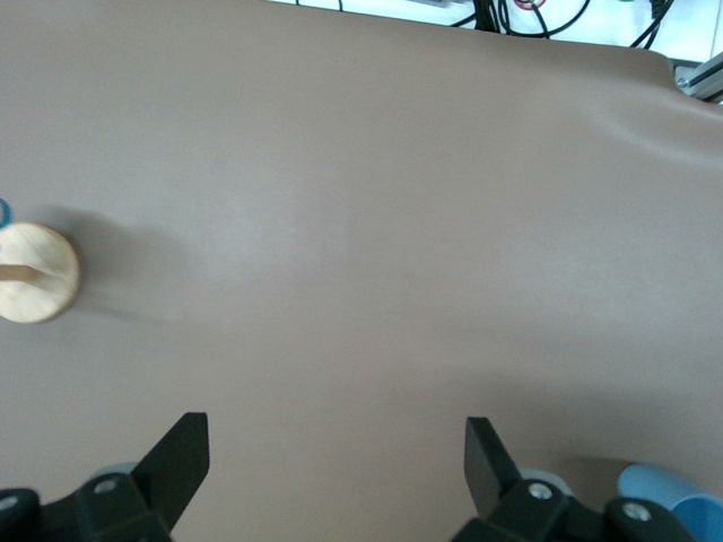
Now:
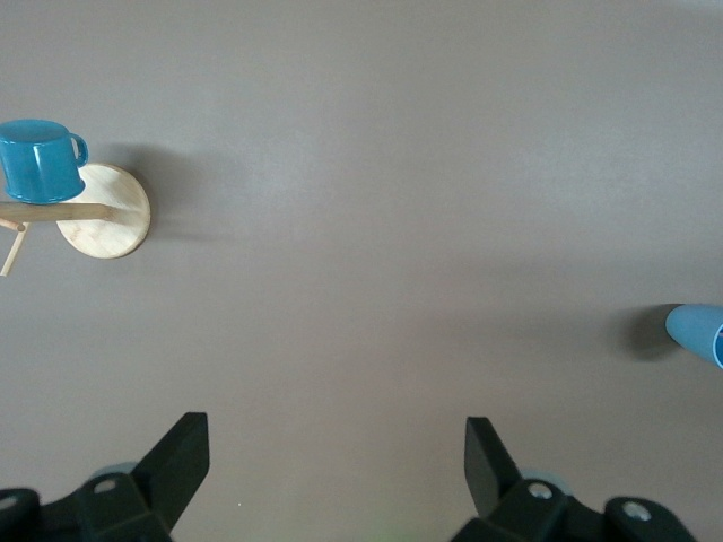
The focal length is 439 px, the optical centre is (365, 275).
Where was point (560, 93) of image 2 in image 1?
[522, 217]
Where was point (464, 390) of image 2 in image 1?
[389, 524]
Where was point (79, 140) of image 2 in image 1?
[2, 202]
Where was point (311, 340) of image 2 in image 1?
[226, 443]
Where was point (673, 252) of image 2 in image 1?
[632, 400]
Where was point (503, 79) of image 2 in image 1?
[463, 196]
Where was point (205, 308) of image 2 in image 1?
[117, 391]
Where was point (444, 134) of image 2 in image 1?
[396, 243]
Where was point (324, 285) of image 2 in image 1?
[249, 384]
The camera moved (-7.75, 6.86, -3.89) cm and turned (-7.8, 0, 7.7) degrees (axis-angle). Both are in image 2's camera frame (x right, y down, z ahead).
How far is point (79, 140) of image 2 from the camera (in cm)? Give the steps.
Same point in image 1: (2, 202)
Lens distortion: small
Corrected for the turn = (2, 202) rotated by (7.8, 0, -7.7) degrees = (-18, 190)
Parallax in x = -18 - 79 = -97 px
Pixels from centre = -18 - 365 = -383 px
Depth = (focal length * move right - pixels from centre * move ahead) / parallax = (439 * (-7.75) - (-383) * (-3.89)) / (-97) = (-3402.25 - 1489.87) / (-97) = -4892.12 / (-97) = 50.4 cm
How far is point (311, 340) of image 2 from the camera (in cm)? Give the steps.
Same point in image 1: (226, 443)
Lens distortion: small
Corrected for the turn = (226, 443) rotated by (7.8, 0, -7.7) degrees = (251, 394)
Parallax in x = 251 - 311 = -60 px
Pixels from centre = 251 - 365 = -114 px
Depth = (focal length * move right - pixels from centre * move ahead) / parallax = (439 * (-7.75) - (-114) * (-3.89)) / (-60) = (-3402.25 - 443.46) / (-60) = -3845.71 / (-60) = 64.1 cm
